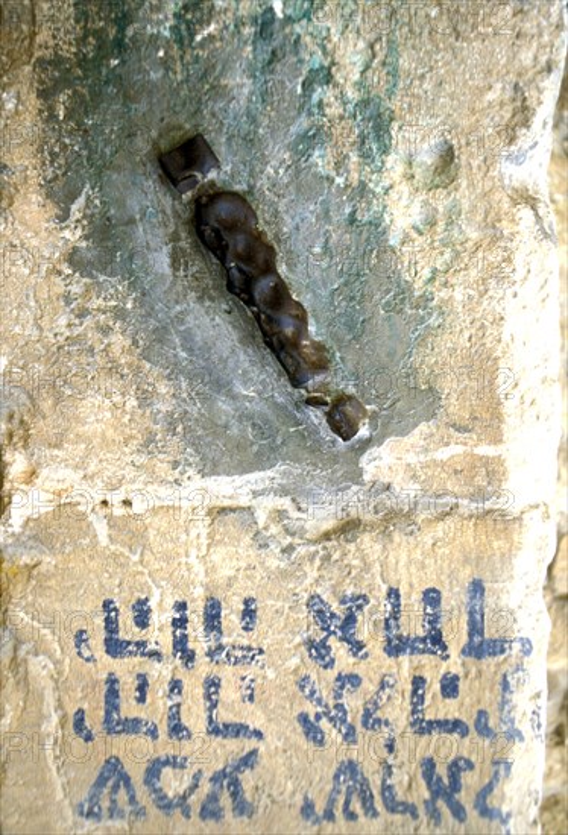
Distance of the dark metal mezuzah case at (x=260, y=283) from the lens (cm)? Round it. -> 49 cm
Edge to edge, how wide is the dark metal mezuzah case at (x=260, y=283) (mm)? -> 18 mm
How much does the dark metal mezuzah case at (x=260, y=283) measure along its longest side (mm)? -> 130 mm
